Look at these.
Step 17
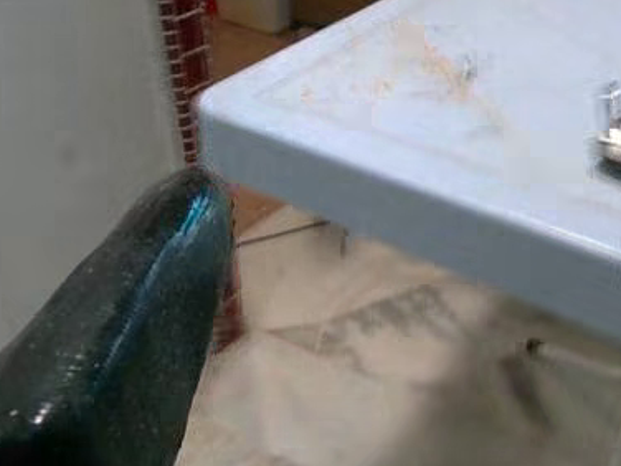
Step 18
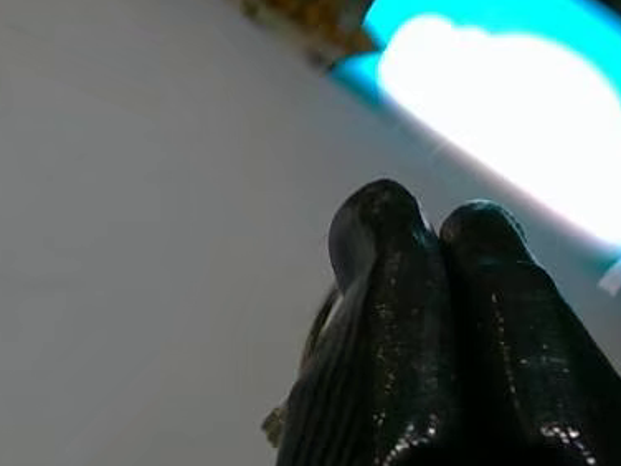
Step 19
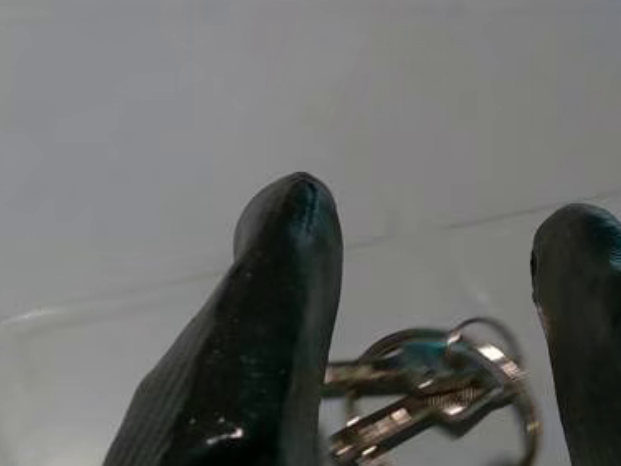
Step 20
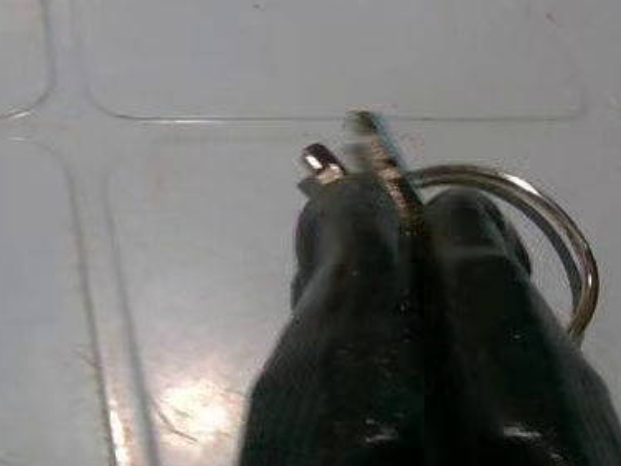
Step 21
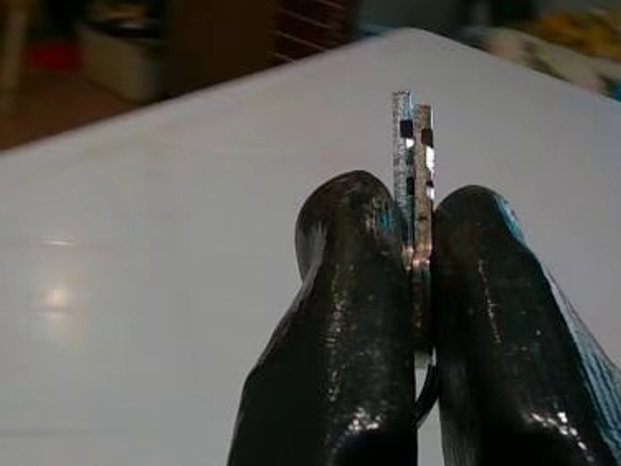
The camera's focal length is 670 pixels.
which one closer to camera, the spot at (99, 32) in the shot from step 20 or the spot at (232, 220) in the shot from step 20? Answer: spot at (232, 220) in the shot from step 20
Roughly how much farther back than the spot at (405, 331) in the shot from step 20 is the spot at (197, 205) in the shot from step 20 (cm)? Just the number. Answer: 4.2
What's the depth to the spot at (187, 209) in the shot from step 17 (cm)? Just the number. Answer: 8.8
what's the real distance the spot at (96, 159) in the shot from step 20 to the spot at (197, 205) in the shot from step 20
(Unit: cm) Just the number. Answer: 1.9
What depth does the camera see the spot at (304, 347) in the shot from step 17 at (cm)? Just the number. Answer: 115.4
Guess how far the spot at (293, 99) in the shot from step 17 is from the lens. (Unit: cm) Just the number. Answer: 36.6
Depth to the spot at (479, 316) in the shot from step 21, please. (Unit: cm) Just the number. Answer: 6.9
